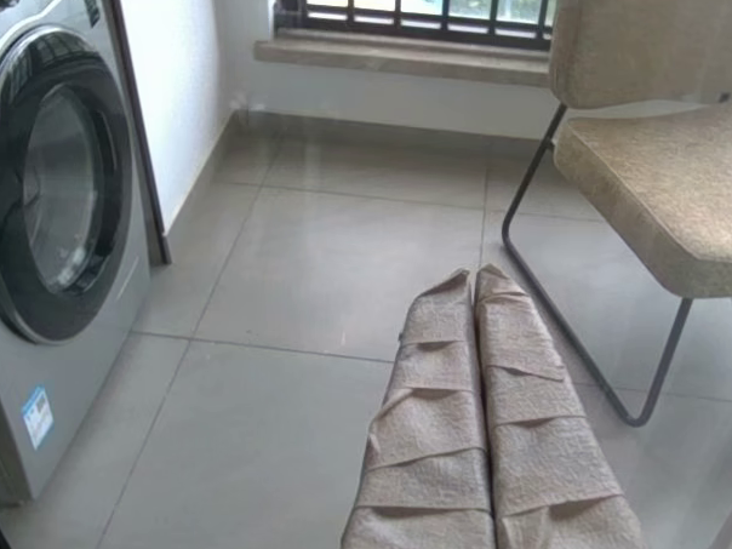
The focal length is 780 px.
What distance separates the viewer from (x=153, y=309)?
5.203 feet

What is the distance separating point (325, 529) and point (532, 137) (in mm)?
1166

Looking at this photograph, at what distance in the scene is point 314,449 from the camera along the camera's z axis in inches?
52.83

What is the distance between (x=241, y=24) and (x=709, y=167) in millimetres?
1116

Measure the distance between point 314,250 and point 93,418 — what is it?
1.904 ft

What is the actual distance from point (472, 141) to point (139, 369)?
101.0cm

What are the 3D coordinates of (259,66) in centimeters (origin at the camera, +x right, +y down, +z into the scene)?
(-24.8, -49.8, 197.6)

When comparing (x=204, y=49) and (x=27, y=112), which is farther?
(x=204, y=49)

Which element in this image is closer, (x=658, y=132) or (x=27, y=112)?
(x=27, y=112)

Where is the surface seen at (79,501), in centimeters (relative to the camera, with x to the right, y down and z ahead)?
(-45.6, 36.8, 126.6)

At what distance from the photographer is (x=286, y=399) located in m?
1.42

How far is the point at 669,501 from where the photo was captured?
1.27 metres

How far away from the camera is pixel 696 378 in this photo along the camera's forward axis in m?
1.48

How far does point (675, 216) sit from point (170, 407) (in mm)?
918

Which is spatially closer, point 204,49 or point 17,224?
point 17,224

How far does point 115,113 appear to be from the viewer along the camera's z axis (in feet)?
4.28

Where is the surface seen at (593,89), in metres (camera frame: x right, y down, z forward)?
(0.433, -0.344, 1.487)

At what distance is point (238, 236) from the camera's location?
5.746 feet

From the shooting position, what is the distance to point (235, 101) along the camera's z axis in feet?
6.72

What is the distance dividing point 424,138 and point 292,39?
1.310 feet

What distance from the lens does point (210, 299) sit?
5.280ft
